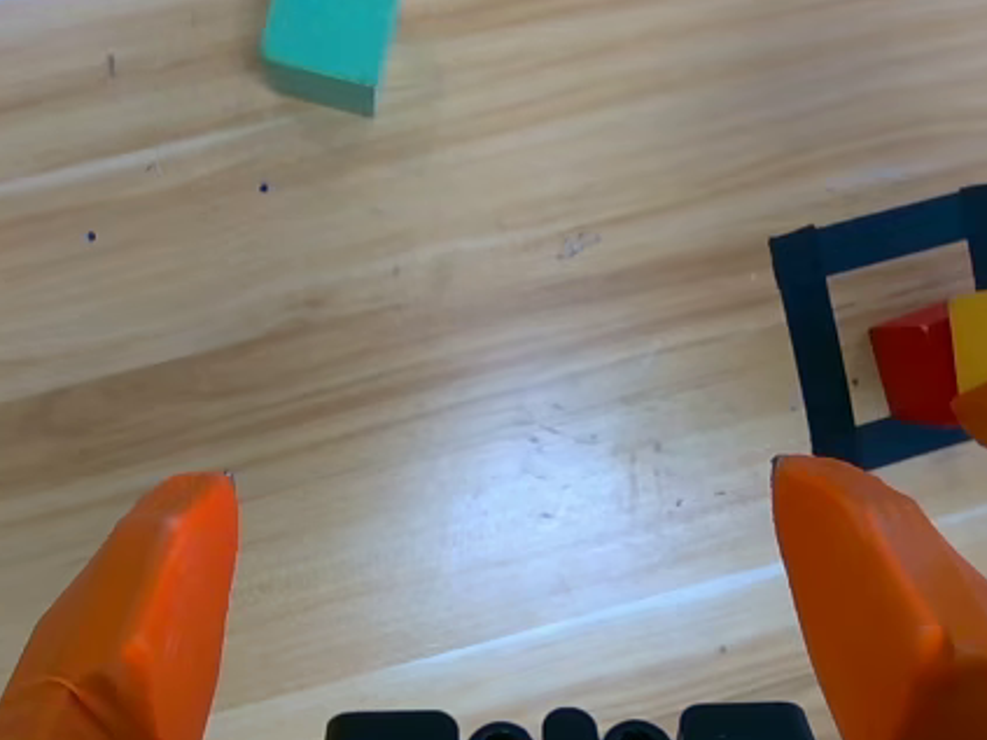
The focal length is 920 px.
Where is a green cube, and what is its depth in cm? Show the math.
Location: (330, 24)
Edges: (270, 12), (390, 43)
Size in the image = √((390 - 270)² + (43 - 12)²) = 124 px
Physical size ≈ 4.1 cm
Depth = focal length × physical size / size in the image = 920 × 4.1 / 124 = 30.4 cm
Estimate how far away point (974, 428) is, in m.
0.305
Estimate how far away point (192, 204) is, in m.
0.346
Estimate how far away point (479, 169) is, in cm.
35.4
